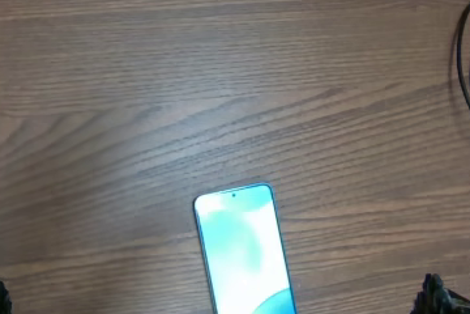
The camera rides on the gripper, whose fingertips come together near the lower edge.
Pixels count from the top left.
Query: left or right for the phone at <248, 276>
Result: From what I can see, right.
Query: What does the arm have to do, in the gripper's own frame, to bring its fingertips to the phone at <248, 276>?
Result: It's 2.8 cm to the right, 20.0 cm down and 23.2 cm forward in the gripper's frame.
